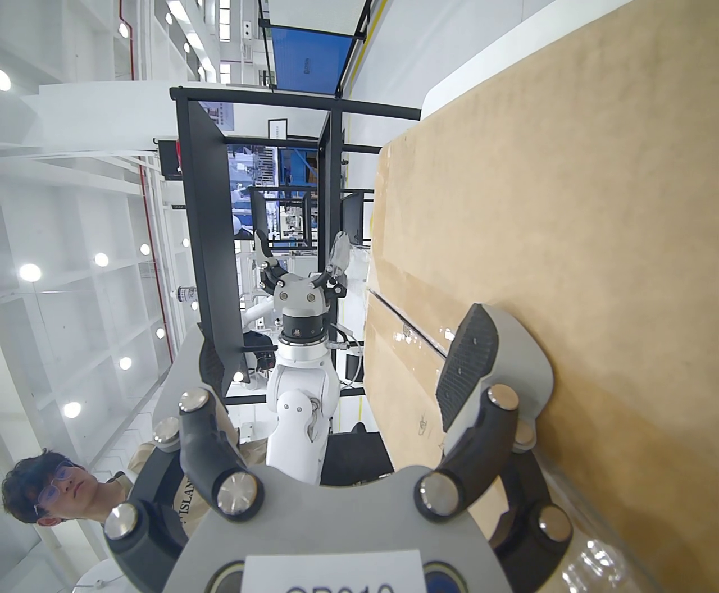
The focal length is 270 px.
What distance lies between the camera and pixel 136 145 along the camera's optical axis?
3.178 meters

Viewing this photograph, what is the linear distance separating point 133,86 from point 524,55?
14.385 feet

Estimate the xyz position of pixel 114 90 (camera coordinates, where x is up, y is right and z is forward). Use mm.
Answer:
(2363, -2801, 2914)

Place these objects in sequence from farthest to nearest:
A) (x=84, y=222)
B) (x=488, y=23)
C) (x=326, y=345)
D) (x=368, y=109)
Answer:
(x=84, y=222)
(x=488, y=23)
(x=368, y=109)
(x=326, y=345)

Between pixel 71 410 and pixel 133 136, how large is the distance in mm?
3606

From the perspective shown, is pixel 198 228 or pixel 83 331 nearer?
pixel 198 228

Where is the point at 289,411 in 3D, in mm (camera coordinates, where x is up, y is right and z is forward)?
(-165, -90, 377)

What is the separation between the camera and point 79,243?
142.34 inches

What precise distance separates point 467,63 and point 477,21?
136.3cm

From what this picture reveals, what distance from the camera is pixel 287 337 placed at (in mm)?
379

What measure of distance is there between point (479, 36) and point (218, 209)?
1448mm

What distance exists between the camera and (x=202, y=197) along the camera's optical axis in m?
0.651

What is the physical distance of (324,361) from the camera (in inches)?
15.11

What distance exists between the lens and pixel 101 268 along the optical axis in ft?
12.899

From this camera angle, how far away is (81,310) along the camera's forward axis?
11.983 feet

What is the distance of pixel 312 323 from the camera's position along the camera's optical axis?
0.371m

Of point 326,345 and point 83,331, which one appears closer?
point 326,345
